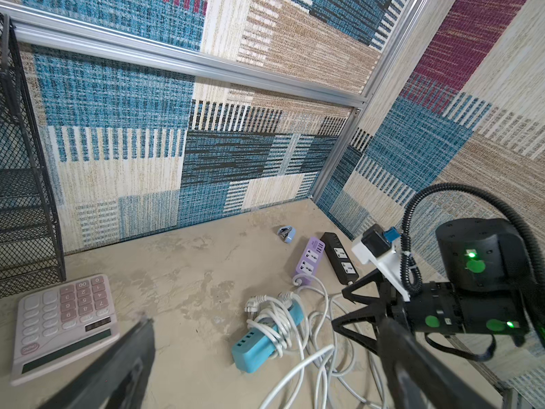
L/R of the calculator at pixel (66, 326) w.r.t. gripper	Left
sideways alignment to the blue power strip at pixel (252, 350)	2.6cm to the left
jaw tips to the blue power strip at pixel (252, 350) forward along the approach axis	17.1cm
Hand cam up/down from the tool axis for the blue power strip at pixel (252, 350)	Down
